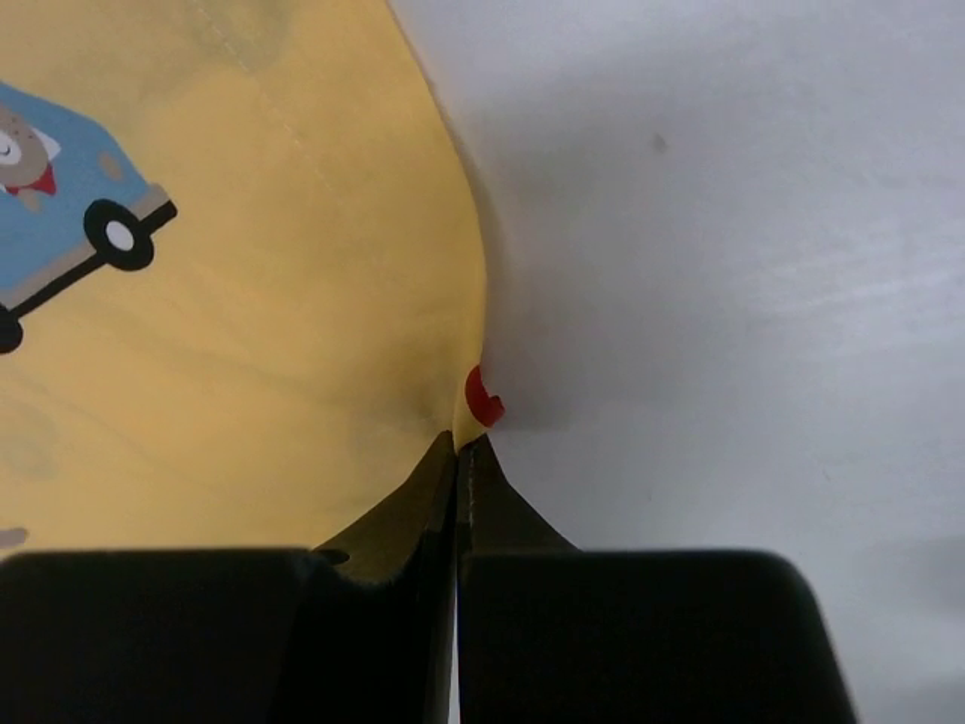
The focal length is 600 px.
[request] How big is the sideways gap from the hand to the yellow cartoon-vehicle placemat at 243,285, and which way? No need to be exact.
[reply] My estimate is 0.05 meters left.
